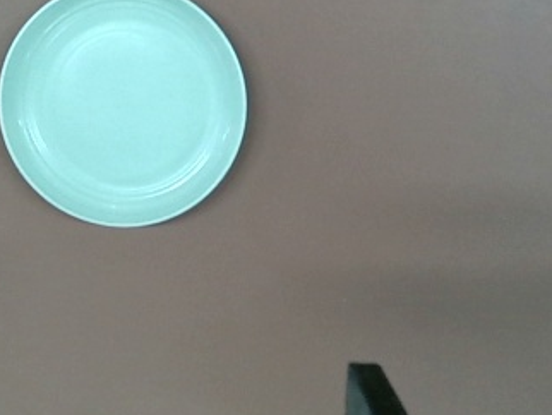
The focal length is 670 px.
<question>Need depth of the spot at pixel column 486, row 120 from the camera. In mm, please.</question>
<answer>565 mm.</answer>
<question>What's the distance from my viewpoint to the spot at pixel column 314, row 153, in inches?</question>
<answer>22.1 in.</answer>
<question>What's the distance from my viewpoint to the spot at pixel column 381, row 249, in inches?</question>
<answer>23.1 in.</answer>
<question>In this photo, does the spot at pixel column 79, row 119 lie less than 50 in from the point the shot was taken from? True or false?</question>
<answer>True.</answer>
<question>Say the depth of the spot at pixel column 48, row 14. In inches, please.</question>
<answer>19.5 in.</answer>
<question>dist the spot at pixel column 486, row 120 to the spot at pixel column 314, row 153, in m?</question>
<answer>0.144 m.</answer>
